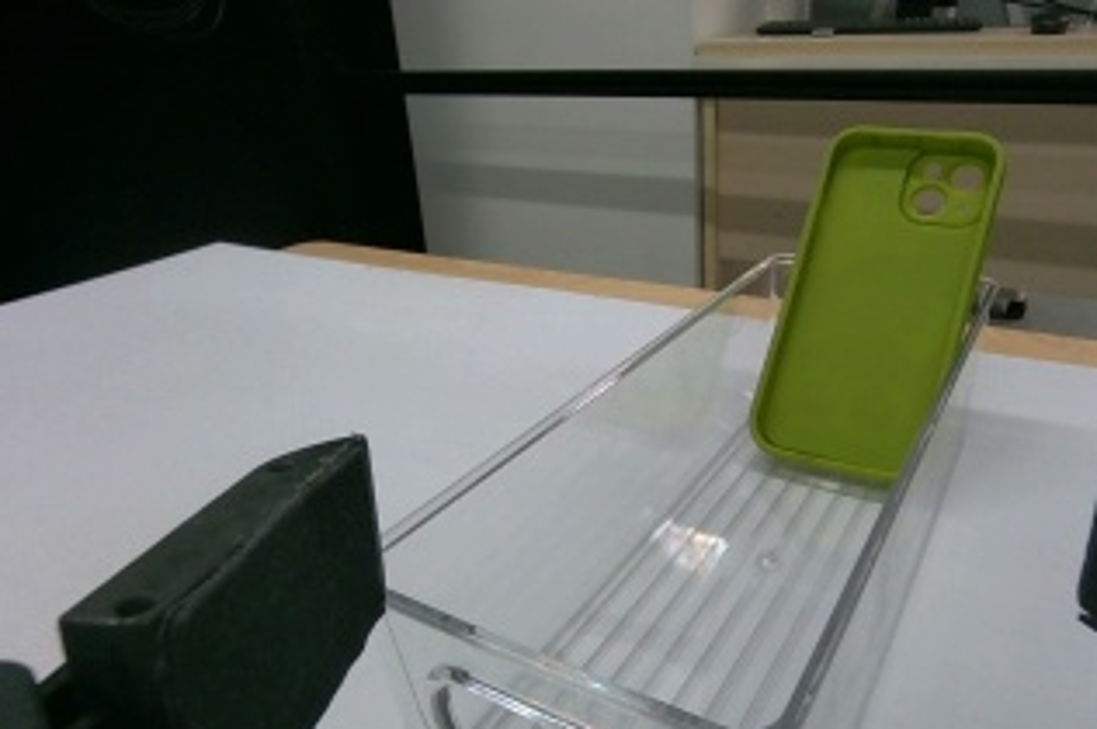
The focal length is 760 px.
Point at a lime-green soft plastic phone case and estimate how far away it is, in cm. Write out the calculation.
Location: (890, 251)
Edges: (829, 467), (925, 134)
Apparent size = √((925 − 829)² + (467 − 134)²) = 347 px
Actual size ≈ 15.1 cm
Distance = focal length × actual size / apparent size = 760 × 15.1 / 347 = 33.1 cm
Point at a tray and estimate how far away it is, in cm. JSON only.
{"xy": [650, 581], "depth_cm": 26.0}
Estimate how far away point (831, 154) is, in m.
0.336
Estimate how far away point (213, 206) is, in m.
1.421
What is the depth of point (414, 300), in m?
0.531
